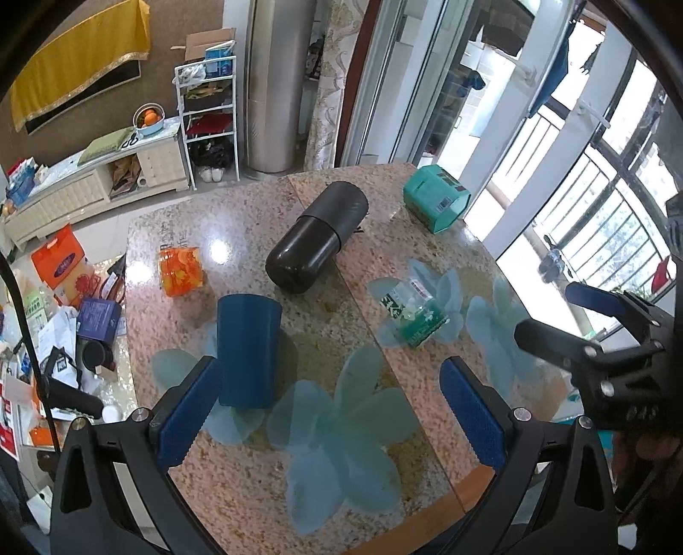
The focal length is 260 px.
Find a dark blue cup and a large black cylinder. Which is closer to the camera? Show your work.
Dark blue cup: pixel (248, 348), depth ≈ 24.6 cm
Large black cylinder: pixel (318, 248), depth ≈ 32.5 cm
Depths: 24.6 < 32.5
Closer to the camera: dark blue cup
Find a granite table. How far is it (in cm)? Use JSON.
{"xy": [239, 483], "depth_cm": 21.6}
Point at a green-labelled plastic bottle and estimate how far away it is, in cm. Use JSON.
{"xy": [412, 314], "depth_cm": 30.6}
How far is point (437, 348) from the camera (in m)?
0.35
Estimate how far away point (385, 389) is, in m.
0.31
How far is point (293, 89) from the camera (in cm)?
120.1
